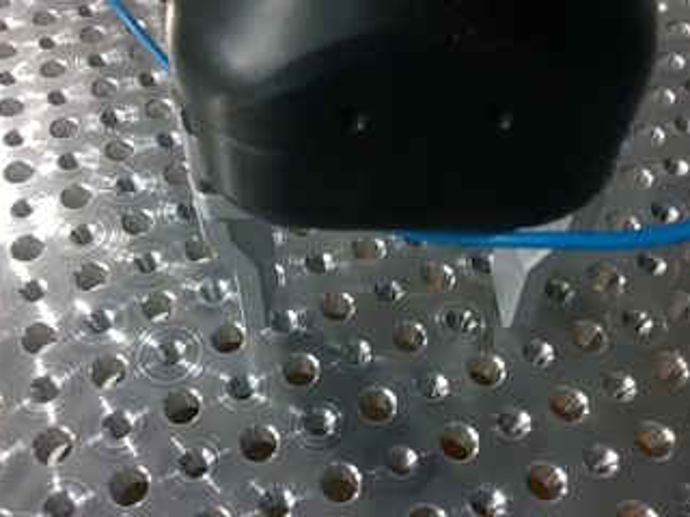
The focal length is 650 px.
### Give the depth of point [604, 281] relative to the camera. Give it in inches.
I'd estimate 7.0in.

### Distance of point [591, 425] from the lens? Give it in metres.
Its depth is about 0.153m.

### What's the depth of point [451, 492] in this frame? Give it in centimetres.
I'd say 14.2cm.

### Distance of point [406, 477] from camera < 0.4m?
Yes

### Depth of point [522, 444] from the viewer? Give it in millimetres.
I'd say 149mm.

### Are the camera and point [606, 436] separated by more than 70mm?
Yes

